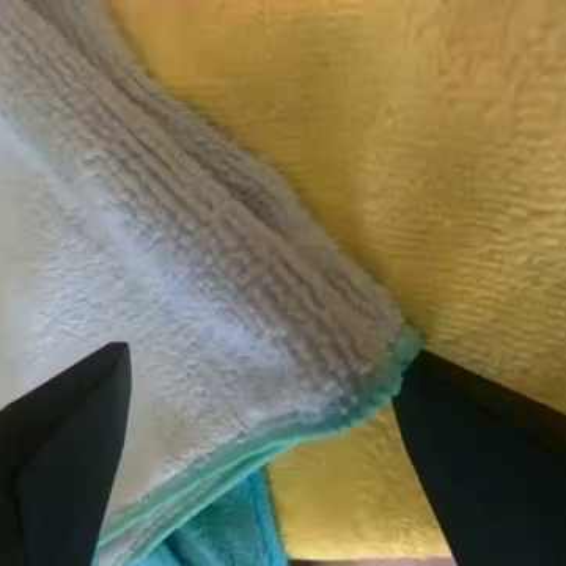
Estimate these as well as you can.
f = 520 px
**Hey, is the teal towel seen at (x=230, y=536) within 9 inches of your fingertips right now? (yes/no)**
yes

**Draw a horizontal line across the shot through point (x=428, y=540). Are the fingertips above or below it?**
above

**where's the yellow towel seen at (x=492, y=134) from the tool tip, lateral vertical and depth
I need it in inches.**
right 1.1 inches, up 1.9 inches and back 0.7 inches

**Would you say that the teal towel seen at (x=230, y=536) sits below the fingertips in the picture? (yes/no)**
yes

